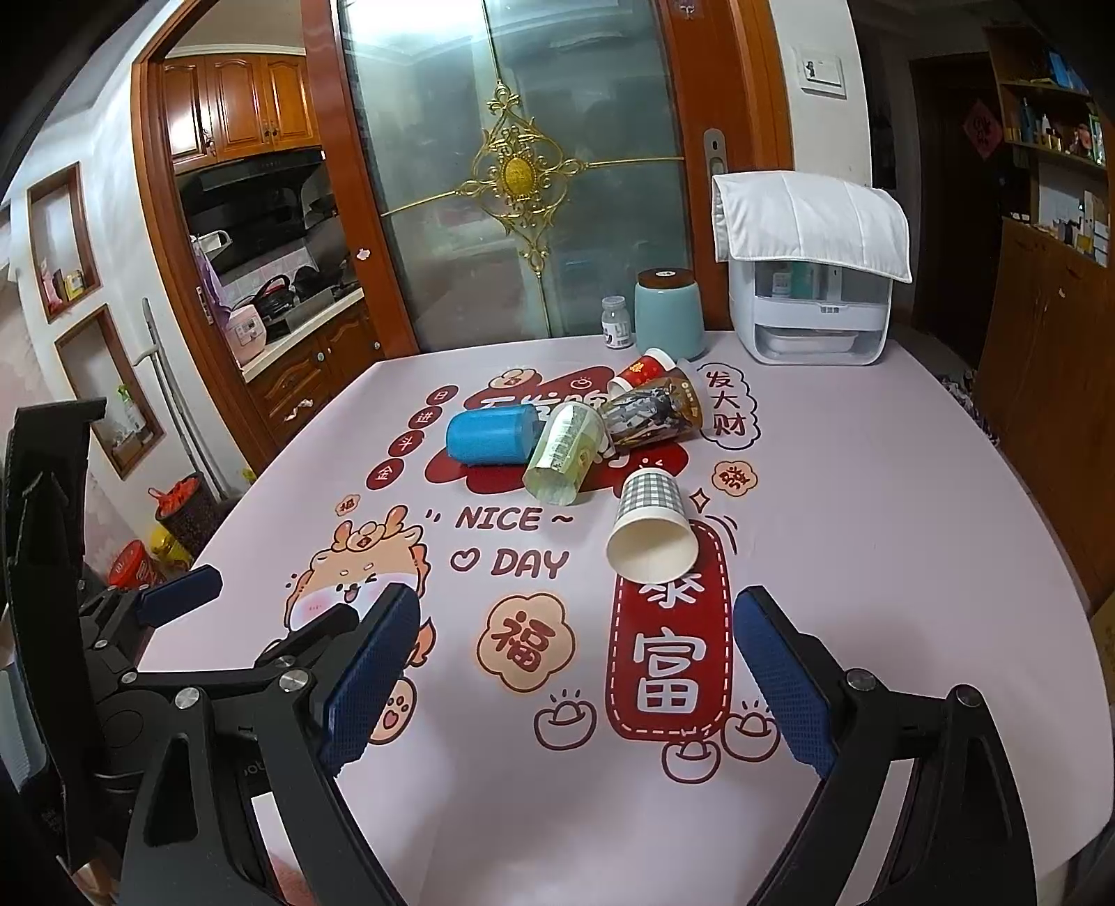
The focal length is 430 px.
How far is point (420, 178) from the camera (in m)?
0.647
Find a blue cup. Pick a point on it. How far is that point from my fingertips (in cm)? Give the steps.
Where the fingertips would meet: pixel (580, 596), depth ≈ 12.9 cm
Blue cup: pixel (501, 435), depth ≈ 47.8 cm
Forward = object depth - fingertip depth = 47.8 - 12.9 = 34.9 cm
Right of the fingertips ≈ -8.7 cm
Down from the fingertips ≈ -8.5 cm
Straight-line distance = sqrt(forward^2 + right^2 + down^2) = sqrt(34.9^2 + (-8.7)^2 + (-8.5)^2) = 37.0 cm
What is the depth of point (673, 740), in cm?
24.8
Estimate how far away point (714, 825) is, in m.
0.195
